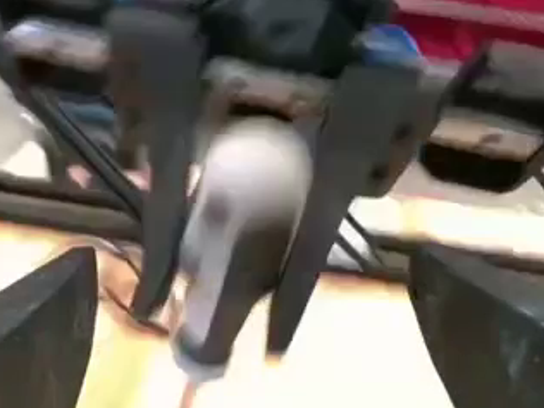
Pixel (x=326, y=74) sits 16.5 cm from the camera.
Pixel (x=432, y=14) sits 319.1 cm from the camera.
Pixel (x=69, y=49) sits 16.7 cm from the camera.
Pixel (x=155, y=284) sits 13.4 cm from the camera.
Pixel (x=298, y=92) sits 16.3 cm from the camera.
